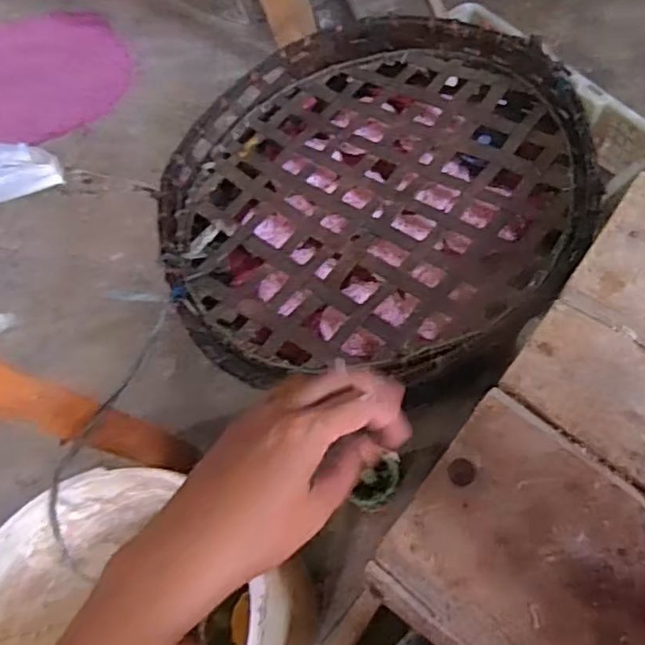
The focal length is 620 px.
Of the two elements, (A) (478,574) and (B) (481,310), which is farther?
(B) (481,310)

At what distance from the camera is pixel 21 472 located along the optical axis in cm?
86.8

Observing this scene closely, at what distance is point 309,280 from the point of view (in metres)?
0.612

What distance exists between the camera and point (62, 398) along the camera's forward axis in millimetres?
597

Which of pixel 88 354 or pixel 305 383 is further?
pixel 88 354

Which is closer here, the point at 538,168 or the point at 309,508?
the point at 309,508

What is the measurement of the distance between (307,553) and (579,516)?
41.5 centimetres

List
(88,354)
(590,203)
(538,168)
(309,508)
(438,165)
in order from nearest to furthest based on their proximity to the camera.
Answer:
(309,508) → (590,203) → (538,168) → (438,165) → (88,354)

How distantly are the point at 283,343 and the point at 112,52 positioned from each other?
2.832 ft

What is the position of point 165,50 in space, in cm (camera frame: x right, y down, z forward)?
(-26.7, -49.6, 119.1)

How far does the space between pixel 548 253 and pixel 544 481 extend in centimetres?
22.4

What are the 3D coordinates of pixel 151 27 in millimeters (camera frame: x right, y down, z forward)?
(-295, -546, 1211)

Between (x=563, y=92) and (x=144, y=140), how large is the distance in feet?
2.445

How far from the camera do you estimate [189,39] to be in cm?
119.2

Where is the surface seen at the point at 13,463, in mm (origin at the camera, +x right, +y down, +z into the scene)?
(-362, 169, 870)

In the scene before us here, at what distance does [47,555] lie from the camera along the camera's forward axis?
1.925 ft

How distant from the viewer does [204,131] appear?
28.56 inches

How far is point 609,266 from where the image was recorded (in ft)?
1.431

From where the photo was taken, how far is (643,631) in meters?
0.337

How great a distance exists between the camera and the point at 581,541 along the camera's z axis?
1.203ft

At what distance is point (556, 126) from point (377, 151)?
0.196m

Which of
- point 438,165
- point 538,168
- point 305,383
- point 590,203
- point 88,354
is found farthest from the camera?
point 88,354

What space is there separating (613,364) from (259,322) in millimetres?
328
